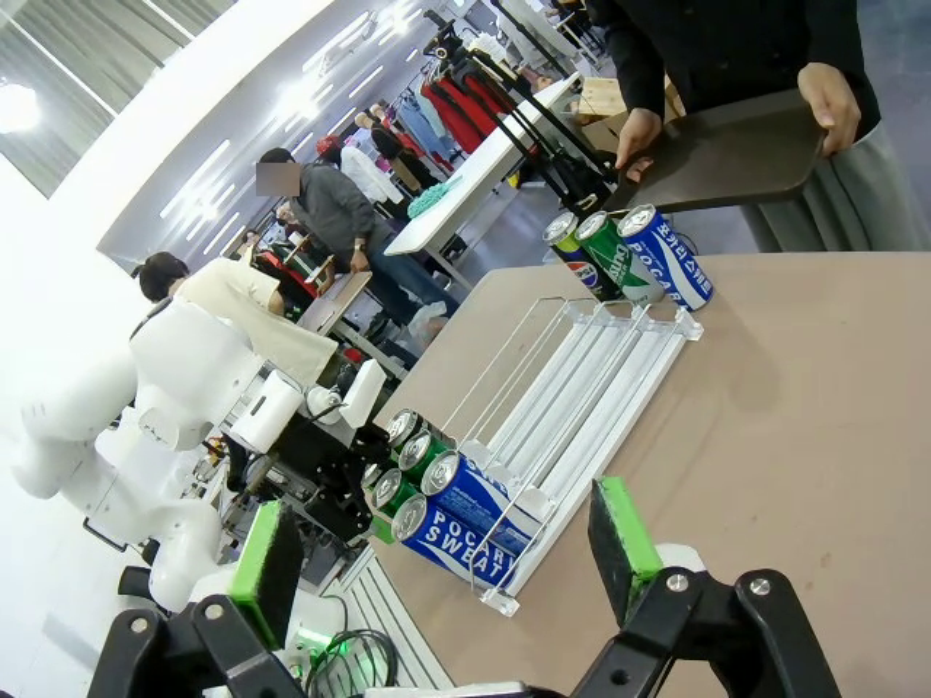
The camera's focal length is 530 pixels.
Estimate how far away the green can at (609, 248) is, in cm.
67.3
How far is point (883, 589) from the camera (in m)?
0.246
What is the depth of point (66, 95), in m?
3.079
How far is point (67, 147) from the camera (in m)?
3.157
